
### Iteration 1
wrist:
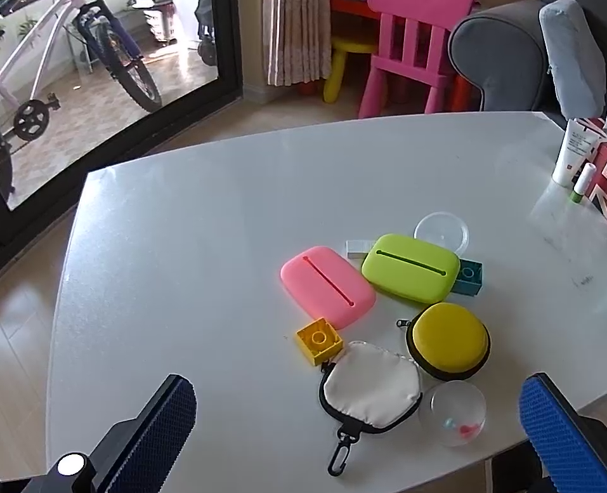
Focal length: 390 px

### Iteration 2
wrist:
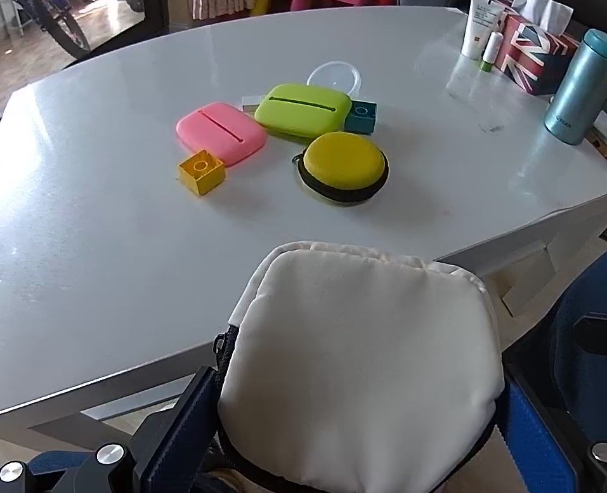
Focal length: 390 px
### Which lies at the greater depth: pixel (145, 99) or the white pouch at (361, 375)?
pixel (145, 99)

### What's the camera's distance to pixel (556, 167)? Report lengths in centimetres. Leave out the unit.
39.6

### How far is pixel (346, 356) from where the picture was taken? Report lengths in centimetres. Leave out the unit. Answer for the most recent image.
10.4

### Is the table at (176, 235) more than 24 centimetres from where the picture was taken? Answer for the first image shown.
Yes

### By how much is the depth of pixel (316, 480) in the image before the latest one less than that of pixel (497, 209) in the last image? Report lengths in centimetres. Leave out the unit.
7.2

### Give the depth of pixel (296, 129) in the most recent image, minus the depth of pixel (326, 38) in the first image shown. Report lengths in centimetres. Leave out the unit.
-96.9

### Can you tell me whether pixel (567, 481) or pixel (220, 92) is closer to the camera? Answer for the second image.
pixel (567, 481)

